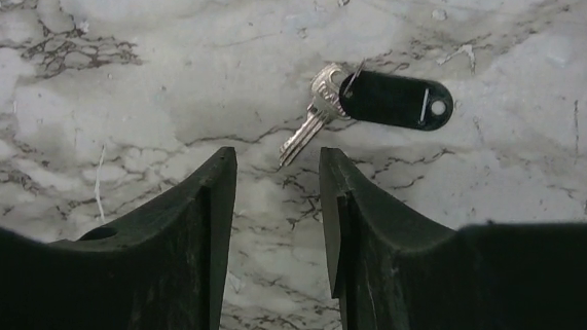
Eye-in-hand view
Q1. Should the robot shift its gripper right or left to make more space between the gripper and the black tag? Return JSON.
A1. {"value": "left"}

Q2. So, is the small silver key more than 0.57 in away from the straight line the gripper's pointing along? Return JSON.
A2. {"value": true}

